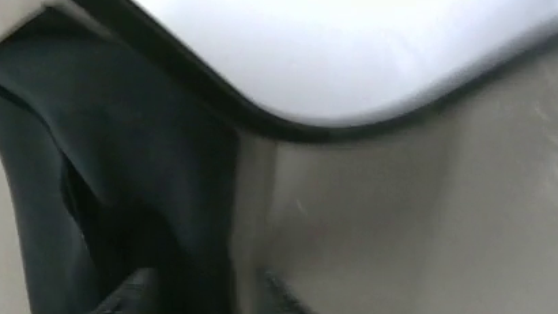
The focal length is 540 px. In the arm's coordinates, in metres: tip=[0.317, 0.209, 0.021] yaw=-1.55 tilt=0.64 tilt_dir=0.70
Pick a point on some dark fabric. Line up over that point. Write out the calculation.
Dark fabric: pixel (119, 165)
Going straight down, the gripper lands at: (207, 279)
Error right in the image ≈ -0.022 m
Error up in the image ≈ 0.031 m
Image right, in the arm's axes = (cos(yaw), sin(yaw)) = (cos(-1.55), sin(-1.55)) = (0.021, -1.000)
Image up, in the arm's axes = (-sin(yaw), cos(yaw)) = (1.000, 0.021)
Move = error right · image right + error up · image up = -0.022 · (0.021, -1.000) + 0.031 · (1.000, 0.021) = (0.031, 0.023) m
New position = tip + move = (0.317, 0.209) + (0.031, 0.023) = (0.348, 0.232) m
Length of the move = √(0.031² + 0.023²) = 0.039 m
Lined up before the move (within 0.02 m)? 0.039 ≥ 0.02, so no
